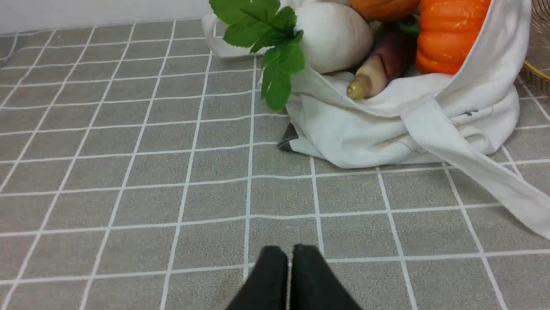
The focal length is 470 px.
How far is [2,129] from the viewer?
1.385 feet

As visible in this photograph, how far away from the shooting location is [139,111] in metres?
0.427

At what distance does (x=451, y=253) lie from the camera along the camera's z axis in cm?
28.1

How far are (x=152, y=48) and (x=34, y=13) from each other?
16.5 centimetres

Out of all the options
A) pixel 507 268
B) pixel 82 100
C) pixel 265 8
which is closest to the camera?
pixel 507 268

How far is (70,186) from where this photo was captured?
0.357m

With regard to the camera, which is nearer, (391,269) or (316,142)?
(391,269)

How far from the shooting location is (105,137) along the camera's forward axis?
40.0 centimetres

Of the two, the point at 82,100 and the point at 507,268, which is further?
the point at 82,100

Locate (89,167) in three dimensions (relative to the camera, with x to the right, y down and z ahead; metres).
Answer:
(-0.147, 0.010, 0.372)

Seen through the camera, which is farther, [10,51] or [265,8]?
[10,51]

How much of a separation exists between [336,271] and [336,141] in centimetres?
9.8

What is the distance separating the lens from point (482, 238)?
28.7 centimetres

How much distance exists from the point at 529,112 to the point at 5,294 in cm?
39.9

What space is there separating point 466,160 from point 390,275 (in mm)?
82

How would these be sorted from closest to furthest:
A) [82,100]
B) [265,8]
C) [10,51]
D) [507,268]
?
[507,268], [265,8], [82,100], [10,51]

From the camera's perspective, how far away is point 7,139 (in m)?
0.409

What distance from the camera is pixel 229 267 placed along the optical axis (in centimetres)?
28.7

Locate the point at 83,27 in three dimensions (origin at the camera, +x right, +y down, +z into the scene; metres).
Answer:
(-0.232, -0.154, 0.574)

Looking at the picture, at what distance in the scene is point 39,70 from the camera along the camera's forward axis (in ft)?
1.642

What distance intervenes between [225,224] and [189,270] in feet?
0.134

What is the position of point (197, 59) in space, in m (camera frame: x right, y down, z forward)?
(-0.081, -0.100, 0.493)

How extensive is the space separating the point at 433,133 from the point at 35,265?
26.4 centimetres
